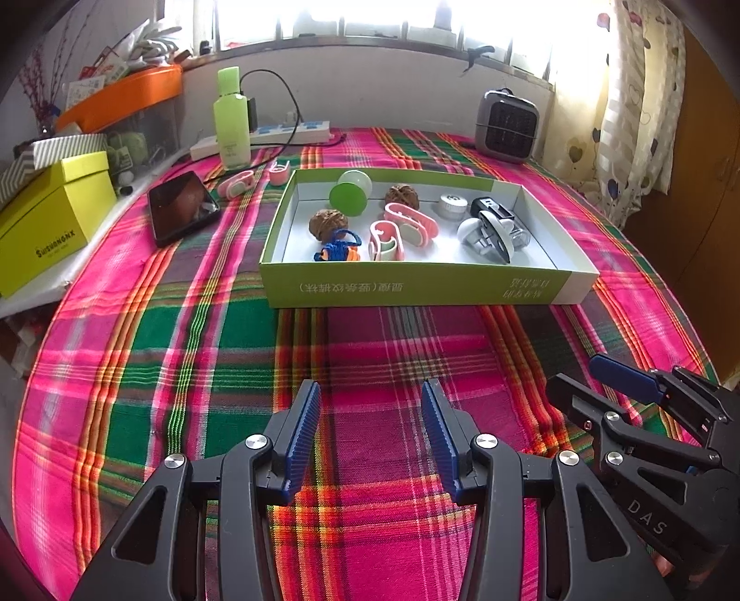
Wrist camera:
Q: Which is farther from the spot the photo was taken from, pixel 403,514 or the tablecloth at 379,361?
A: The tablecloth at 379,361
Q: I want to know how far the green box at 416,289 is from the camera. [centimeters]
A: 16.6 cm
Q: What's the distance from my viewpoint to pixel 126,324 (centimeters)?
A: 15.6 cm
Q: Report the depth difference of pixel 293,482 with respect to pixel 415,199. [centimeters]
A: -16.3 cm
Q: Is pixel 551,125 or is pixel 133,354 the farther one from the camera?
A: Pixel 551,125
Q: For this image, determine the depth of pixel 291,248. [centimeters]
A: 20.9 cm
